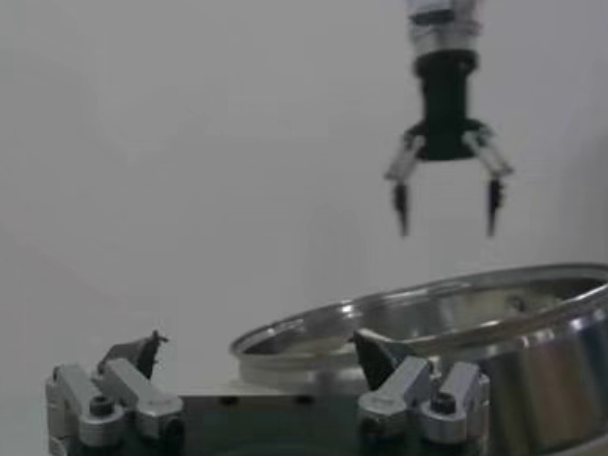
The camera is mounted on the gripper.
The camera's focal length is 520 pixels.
Relative to the camera, point (335, 13) sits at a depth of 0.819 m.
Relative to the camera, point (18, 362) sits at a depth of 0.626 m.
Relative to the camera, the steamer at (574, 359) sits at a depth of 0.295 m.
Relative to the camera, point (605, 167) sits at a depth of 0.993 m.
Relative to the camera, point (379, 319) sits at a depth of 0.530 m.
Relative to the camera, point (541, 43) sits at a depth of 0.962 m.
Between point (88, 241) and point (310, 57), the one closer to the camera is point (88, 241).
